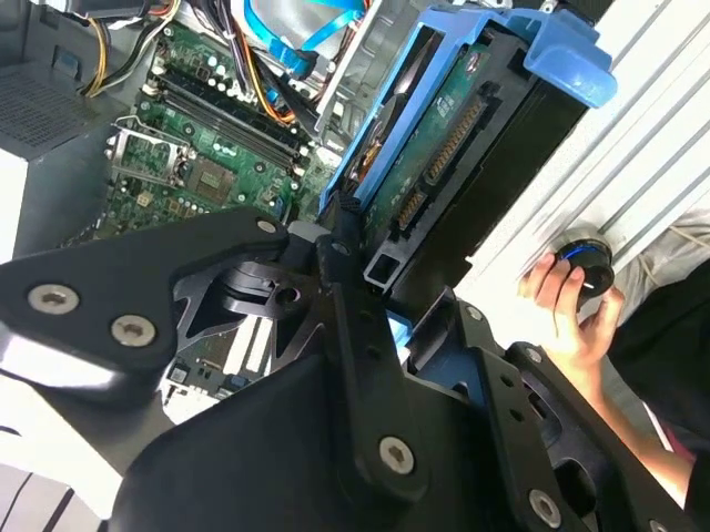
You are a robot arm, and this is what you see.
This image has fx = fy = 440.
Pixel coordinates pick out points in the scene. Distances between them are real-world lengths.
Input: How far is the spot at pixel x=671, y=378 to the spot at pixel x=42, y=164?
Output: about 915 mm
Input: What is the depth value of the spot at pixel x=230, y=69?
Output: about 386 mm
Input: depth from camera for the spot at pixel x=671, y=378
Output: about 739 mm
Input: Verify: the spot at pixel x=29, y=98 has smaller depth from the camera than the spot at pixel x=354, y=198. Return a boolean.
Output: false
Input: Can you tell how far the spot at pixel x=395, y=459 is from the camera?
Output: about 64 mm
Input: If I drew a straight line from the spot at pixel x=230, y=69 to the spot at pixel x=354, y=198, how long would it be?
Output: about 293 mm
